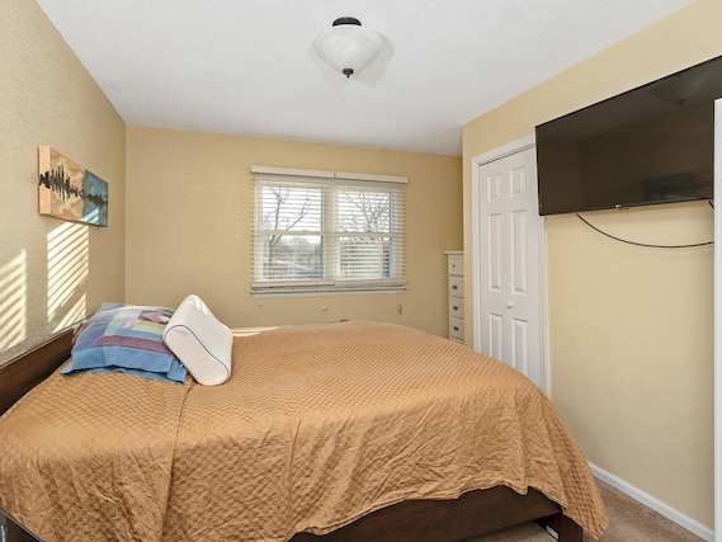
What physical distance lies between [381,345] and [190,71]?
6.59 feet

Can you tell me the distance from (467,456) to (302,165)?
3087mm

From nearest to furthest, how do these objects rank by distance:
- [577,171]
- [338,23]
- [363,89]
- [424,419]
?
[424,419] < [338,23] < [577,171] < [363,89]

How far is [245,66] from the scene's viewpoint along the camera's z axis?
2.42 metres

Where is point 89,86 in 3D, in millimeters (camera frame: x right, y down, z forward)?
(-1665, -1130, 2518)

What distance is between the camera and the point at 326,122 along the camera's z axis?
342 cm

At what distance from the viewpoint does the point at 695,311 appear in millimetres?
1886

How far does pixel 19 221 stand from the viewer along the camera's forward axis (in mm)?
1699

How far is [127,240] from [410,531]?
10.4 ft

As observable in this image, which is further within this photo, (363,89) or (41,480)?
(363,89)

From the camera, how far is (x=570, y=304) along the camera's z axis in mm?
2557

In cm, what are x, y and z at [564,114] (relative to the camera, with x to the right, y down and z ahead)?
(127, -98, 254)

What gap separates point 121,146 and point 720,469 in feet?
13.6

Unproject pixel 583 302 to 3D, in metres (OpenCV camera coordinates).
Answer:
(1.36, 0.19, 2.47)

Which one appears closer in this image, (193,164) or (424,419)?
(424,419)

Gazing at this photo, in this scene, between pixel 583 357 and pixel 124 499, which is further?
pixel 583 357

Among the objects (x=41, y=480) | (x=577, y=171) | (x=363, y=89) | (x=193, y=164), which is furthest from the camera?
(x=193, y=164)

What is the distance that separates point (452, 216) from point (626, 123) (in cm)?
249

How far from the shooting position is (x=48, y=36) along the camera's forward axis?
6.40 feet

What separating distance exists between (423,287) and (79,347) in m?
3.26

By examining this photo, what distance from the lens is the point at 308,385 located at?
1708 mm

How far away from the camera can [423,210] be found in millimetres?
4414

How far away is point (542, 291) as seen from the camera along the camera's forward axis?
2.75 meters
